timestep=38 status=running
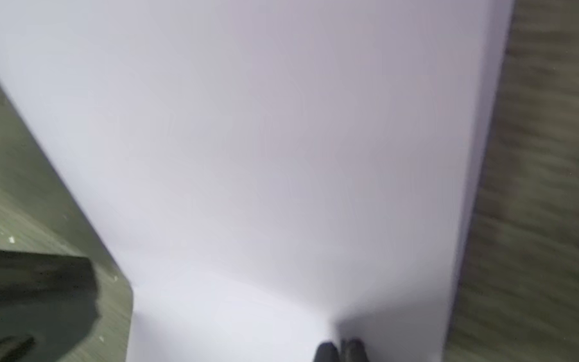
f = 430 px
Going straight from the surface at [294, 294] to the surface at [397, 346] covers 2.5 cm.
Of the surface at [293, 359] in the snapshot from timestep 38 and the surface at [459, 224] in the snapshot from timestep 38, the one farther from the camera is the surface at [293, 359] in the snapshot from timestep 38.
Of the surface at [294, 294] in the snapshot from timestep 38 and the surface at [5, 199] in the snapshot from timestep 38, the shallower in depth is the surface at [294, 294] in the snapshot from timestep 38.
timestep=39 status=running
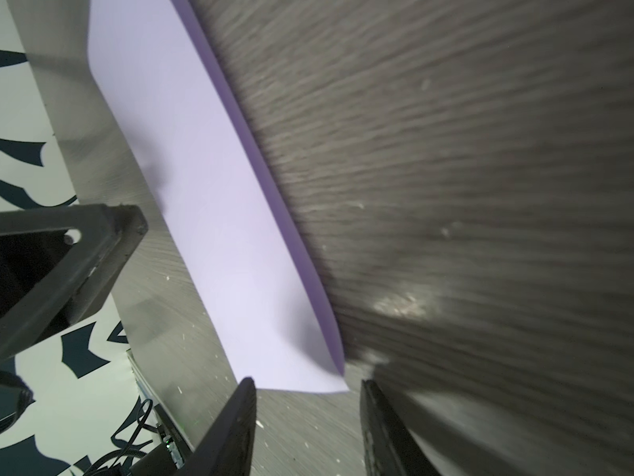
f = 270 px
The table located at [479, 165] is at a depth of 5.7 cm.
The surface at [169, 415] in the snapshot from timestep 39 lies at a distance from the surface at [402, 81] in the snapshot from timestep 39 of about 55.2 cm.
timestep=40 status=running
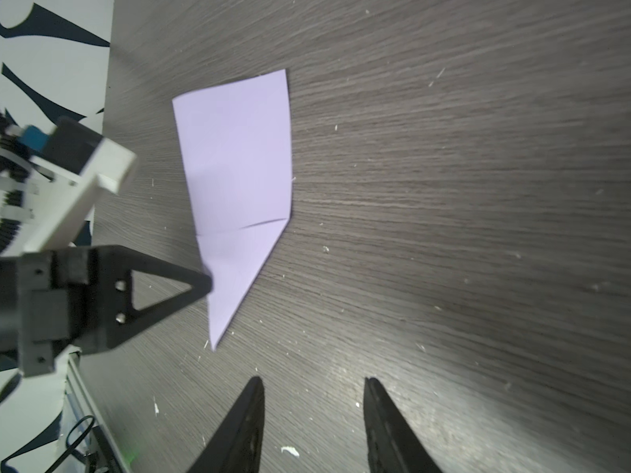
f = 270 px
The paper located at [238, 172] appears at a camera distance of 22.0 cm.
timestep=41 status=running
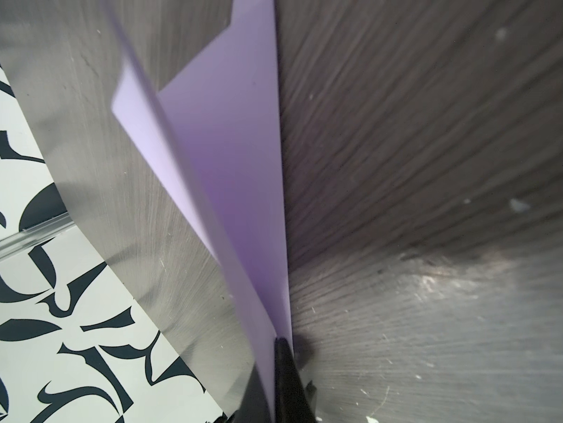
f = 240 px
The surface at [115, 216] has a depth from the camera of 30.3 cm.
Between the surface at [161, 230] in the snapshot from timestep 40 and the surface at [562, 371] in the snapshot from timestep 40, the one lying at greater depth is the surface at [161, 230] in the snapshot from timestep 40.
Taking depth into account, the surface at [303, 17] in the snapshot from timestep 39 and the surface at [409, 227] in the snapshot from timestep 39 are 6.1 cm apart.
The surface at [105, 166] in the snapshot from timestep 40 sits 18.0 cm from the camera.
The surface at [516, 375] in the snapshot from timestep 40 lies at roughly 10.5 cm from the camera.
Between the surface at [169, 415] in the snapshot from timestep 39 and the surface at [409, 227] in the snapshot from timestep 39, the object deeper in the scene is the surface at [169, 415] in the snapshot from timestep 39.
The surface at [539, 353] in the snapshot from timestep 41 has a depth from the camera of 6.8 cm.
